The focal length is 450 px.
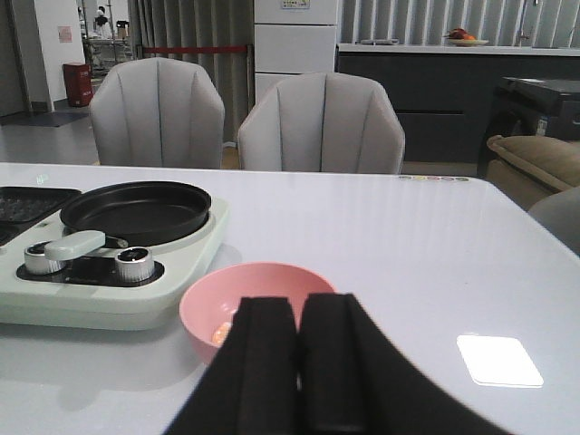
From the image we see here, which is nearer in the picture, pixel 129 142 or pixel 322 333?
pixel 322 333

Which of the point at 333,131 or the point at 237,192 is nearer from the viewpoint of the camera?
the point at 237,192

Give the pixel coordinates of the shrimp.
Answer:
(219, 334)

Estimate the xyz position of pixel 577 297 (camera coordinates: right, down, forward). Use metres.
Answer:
(0.321, 0.100, 0.498)

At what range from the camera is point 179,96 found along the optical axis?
1753mm

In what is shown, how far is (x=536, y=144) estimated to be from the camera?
1.46 m

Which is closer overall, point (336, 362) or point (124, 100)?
point (336, 362)

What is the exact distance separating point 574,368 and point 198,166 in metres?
1.56

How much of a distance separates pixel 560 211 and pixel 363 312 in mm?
702

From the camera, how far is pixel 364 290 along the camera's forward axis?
50.1 centimetres

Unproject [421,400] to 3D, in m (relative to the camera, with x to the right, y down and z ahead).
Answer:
(0.021, 0.030, 0.071)

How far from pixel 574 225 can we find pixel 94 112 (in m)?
1.52

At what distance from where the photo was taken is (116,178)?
2.816 ft

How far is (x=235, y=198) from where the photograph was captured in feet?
2.52

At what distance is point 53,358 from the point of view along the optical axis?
391 millimetres

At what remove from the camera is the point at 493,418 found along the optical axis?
0.34 meters

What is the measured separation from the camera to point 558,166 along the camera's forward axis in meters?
1.31

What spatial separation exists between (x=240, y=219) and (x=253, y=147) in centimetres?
64.2

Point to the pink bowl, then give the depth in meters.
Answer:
(204, 313), 0.387 meters
